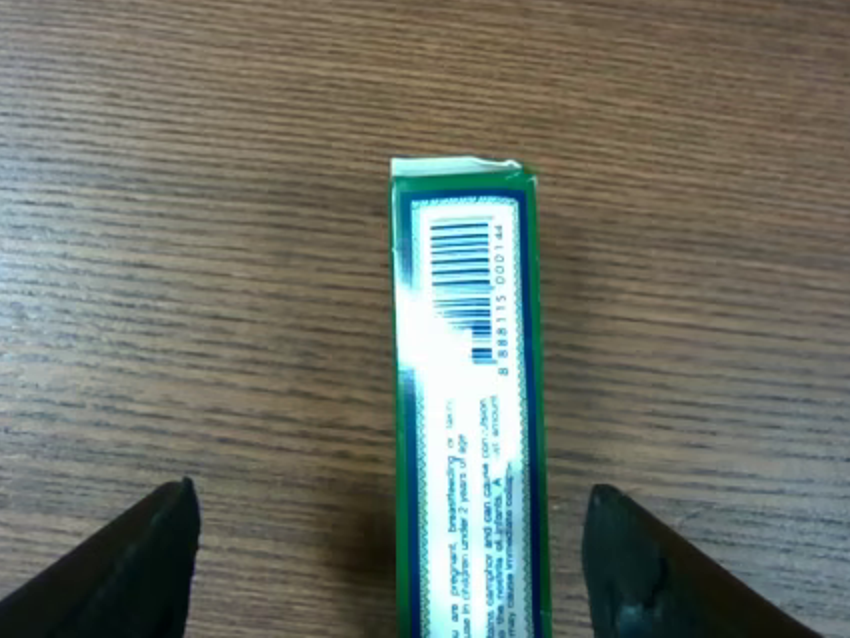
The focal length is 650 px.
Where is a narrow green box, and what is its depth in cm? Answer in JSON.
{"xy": [473, 581], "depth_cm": 9.2}
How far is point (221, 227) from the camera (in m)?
0.139
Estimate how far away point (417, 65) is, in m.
0.146
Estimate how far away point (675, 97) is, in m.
0.147
